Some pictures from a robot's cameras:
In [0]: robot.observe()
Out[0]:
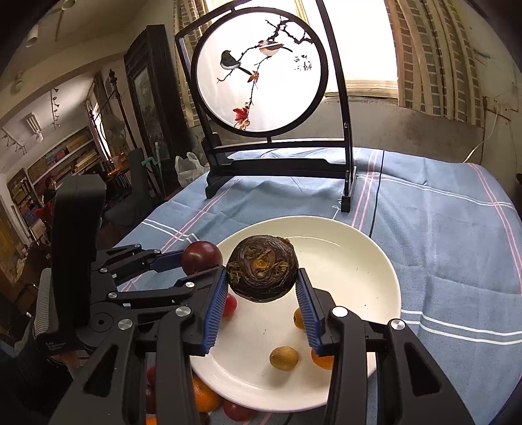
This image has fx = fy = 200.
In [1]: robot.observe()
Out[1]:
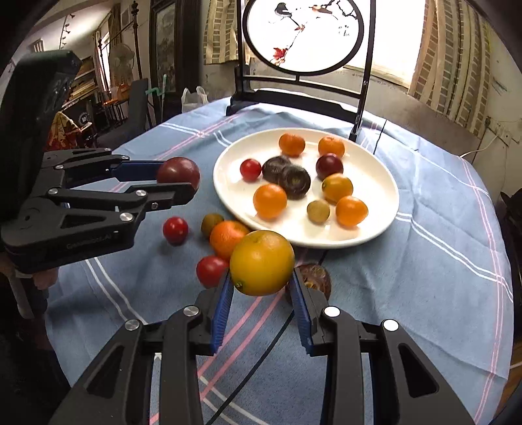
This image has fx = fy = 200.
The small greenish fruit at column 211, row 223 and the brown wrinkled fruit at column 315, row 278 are 11.9 centimeters apart.
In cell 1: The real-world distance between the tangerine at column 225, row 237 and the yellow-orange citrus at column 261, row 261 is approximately 8.9 centimeters.
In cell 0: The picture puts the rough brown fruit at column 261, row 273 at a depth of 11.1 centimeters.
